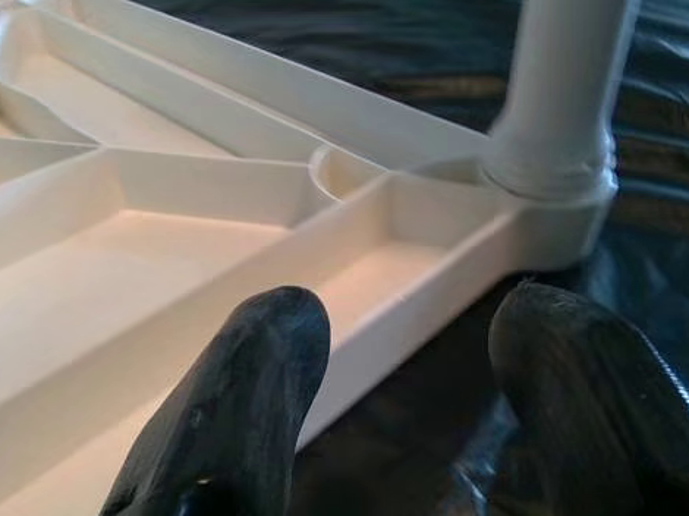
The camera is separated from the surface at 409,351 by 19.7 cm.
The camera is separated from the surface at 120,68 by 36.5 cm.
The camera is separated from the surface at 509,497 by 15.6 cm.
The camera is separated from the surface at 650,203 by 26.7 cm.
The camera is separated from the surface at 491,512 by 15.3 cm.
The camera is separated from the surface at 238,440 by 6.3 cm.
